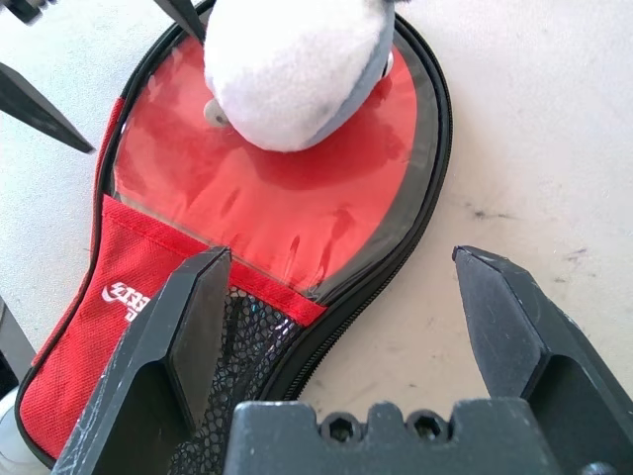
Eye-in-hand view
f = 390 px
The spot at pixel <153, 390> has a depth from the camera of 8cm.
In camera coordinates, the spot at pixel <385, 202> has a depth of 20cm.
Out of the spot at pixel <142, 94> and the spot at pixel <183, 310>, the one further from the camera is the spot at pixel <142, 94>.
